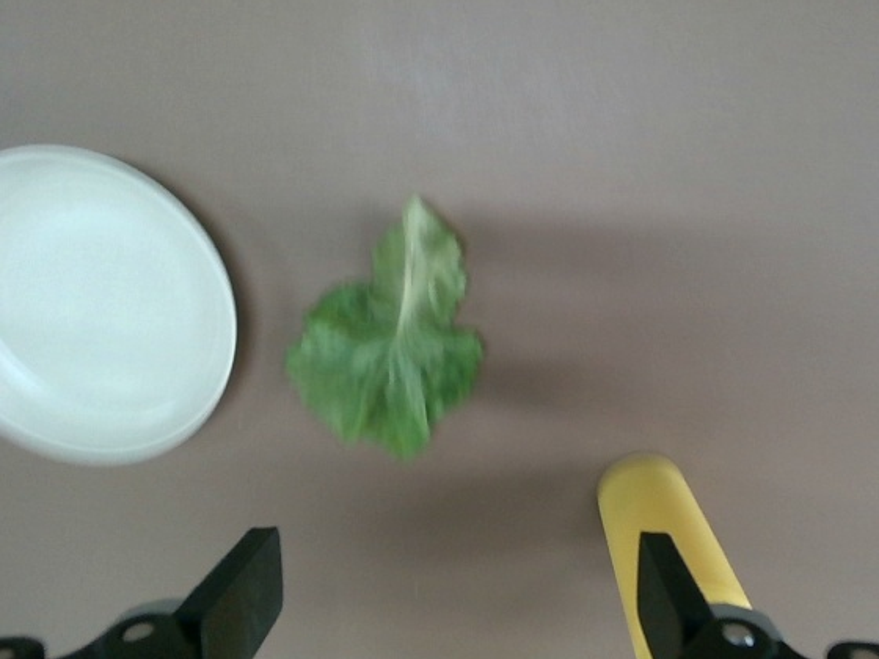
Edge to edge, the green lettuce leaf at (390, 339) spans 14.4 cm.
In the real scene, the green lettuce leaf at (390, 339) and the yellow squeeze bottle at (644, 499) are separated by 19.4 cm, point to point.
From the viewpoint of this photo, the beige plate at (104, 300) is 39.0 cm away.
